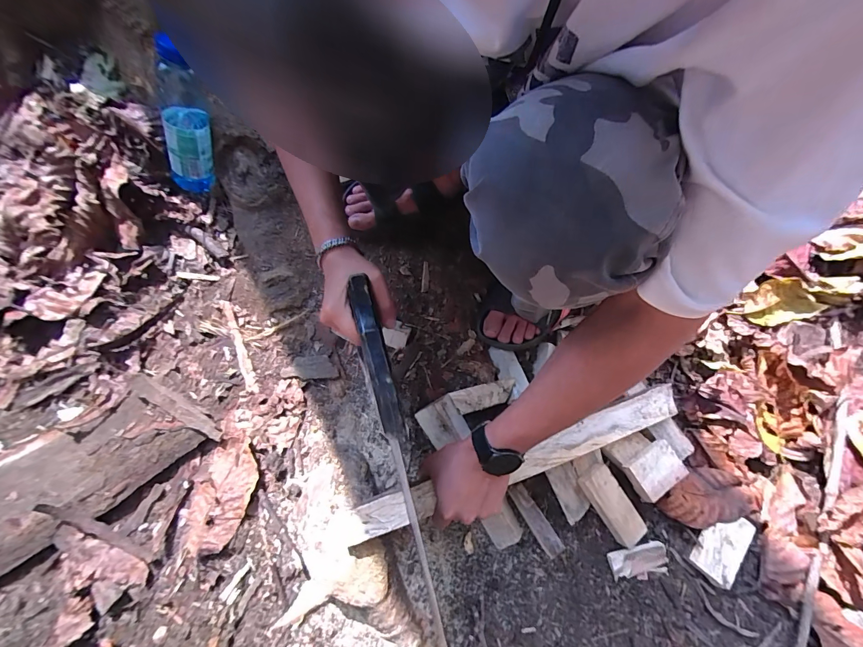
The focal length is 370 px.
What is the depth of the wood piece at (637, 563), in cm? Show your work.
Opposite edges: (610, 569), (667, 554)
Real size ≈ 7.8 cm
Apparent size = √((667 - 610)² + (569 - 554)²) = 59 px
Distance = focal length × real size / apparent size = 370 × 7.8 / 59 = 48.9 cm
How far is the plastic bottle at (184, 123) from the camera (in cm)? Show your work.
Opposite edges: (166, 34), (192, 192)
Real size ≈ 24.2 cm
Apparent size = √((192 - 166)² + (192 - 34)²) = 160 px
Distance = focal length × real size / apparent size = 370 × 24.2 / 160 = 56.0 cm
